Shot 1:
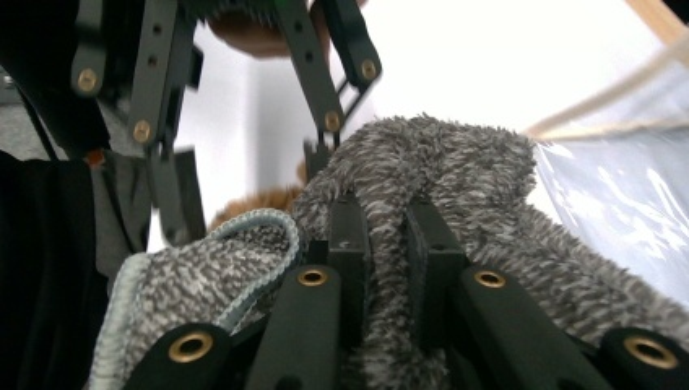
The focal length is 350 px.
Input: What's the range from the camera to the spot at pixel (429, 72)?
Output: 32.5 cm, roughly.
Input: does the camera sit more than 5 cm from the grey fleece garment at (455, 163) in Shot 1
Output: Yep.
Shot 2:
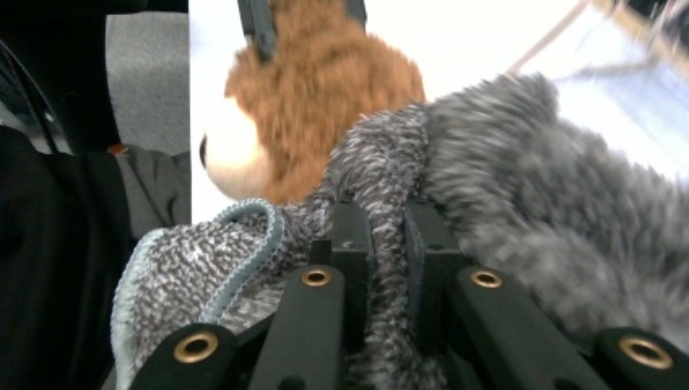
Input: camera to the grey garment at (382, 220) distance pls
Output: 9.2 cm from the camera.
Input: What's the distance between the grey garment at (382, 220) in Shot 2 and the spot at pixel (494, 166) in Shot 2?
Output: Estimated: 3.5 cm.
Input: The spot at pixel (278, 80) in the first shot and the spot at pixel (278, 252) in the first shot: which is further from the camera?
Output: The spot at pixel (278, 80) in the first shot is the farther one.
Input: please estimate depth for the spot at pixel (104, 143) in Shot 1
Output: 45.6 cm or so.
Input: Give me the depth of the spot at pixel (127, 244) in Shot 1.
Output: Estimated at 32.1 cm.
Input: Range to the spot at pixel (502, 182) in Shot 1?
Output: It's about 10.2 cm away.
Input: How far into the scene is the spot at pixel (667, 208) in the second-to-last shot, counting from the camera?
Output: Close to 27.2 cm.
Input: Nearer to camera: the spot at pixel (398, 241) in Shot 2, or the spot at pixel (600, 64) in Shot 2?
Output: The spot at pixel (398, 241) in Shot 2 sits closer.
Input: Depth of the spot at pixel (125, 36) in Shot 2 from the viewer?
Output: Roughly 148.4 cm from the viewpoint.
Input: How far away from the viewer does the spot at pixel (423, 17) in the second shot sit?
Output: 41.5 cm from the camera.
